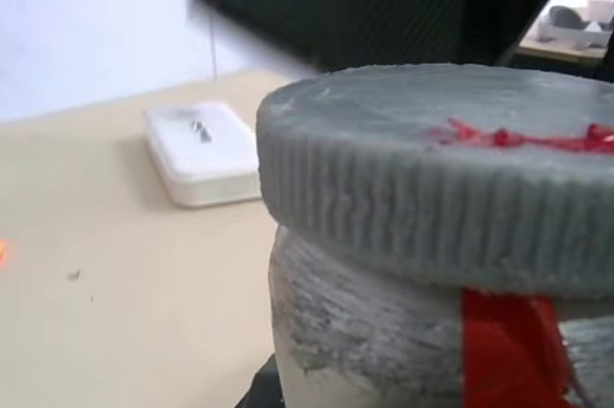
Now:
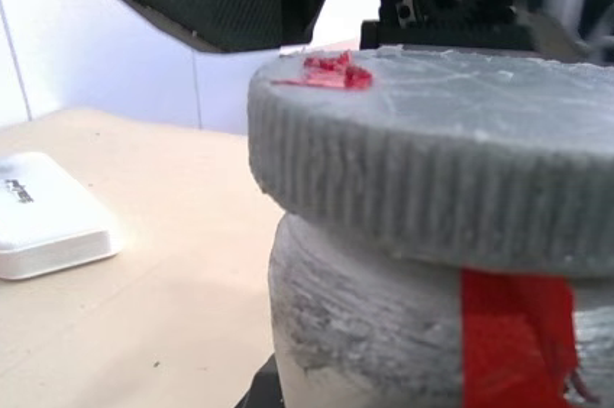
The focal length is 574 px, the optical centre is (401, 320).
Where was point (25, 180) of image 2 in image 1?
[207, 122]
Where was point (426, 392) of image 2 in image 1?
moved
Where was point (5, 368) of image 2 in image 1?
[175, 282]
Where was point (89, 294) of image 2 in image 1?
[252, 230]
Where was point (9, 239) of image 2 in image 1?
[189, 170]
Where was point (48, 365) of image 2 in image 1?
[212, 286]
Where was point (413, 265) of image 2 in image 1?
moved
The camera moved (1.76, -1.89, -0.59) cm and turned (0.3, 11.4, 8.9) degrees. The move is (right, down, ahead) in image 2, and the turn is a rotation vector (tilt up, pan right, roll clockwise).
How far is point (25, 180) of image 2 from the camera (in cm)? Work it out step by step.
Same point in image 1: (207, 122)
Lens distortion: too large to triangulate
Estimated depth ≈ 41.5 cm
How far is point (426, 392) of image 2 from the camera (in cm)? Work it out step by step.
Same point in image 1: it moved, so can't triangulate
Estimated depth ≈ 5.4 cm
